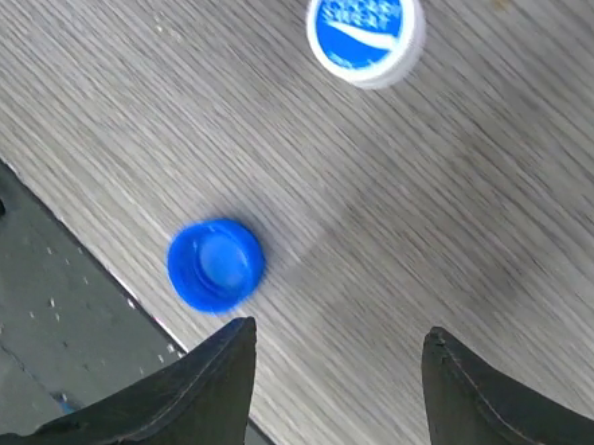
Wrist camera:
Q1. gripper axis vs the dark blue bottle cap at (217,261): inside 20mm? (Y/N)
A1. N

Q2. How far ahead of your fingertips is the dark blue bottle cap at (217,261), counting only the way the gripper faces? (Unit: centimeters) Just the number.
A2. 3.5

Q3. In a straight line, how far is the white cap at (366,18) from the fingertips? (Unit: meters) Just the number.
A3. 0.086

